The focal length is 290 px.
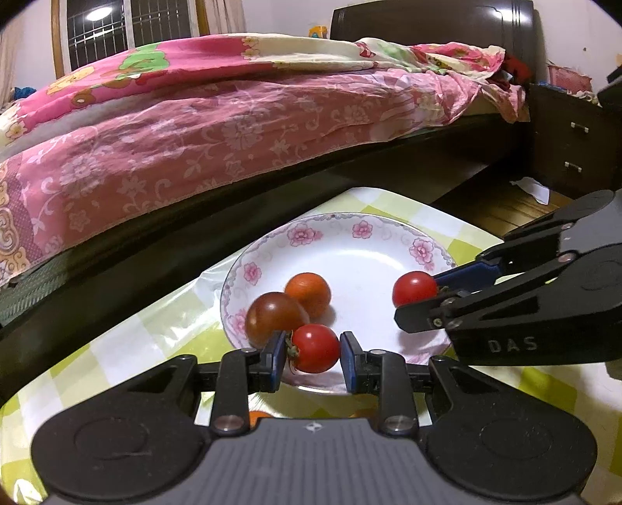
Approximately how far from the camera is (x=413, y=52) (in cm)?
59.2

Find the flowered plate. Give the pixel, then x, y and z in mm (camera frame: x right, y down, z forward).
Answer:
(362, 249), at (47, -18, 271)

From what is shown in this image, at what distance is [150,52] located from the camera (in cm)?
25.7

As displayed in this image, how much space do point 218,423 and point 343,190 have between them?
13.70 inches

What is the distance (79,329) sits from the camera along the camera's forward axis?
0.683 feet

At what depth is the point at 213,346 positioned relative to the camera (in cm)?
21.2

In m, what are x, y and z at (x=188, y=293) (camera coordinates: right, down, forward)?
(-0.113, 0.023, 0.249)

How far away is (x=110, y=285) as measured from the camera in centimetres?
22.1

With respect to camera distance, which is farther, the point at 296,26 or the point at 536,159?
the point at 296,26

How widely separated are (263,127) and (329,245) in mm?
143

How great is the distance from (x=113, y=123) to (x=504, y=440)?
0.325 metres

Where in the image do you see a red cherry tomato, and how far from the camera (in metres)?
(316, 348), 0.140 metres

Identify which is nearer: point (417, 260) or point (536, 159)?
point (417, 260)

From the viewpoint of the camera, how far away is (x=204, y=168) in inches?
9.94

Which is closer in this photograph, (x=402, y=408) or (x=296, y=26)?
(x=402, y=408)

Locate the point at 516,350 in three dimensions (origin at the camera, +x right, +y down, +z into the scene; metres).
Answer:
(0.071, 0.029, 0.080)

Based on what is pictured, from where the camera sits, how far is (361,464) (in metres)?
0.047

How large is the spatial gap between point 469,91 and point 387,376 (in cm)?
65.2

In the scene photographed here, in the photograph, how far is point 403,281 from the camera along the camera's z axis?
177 mm
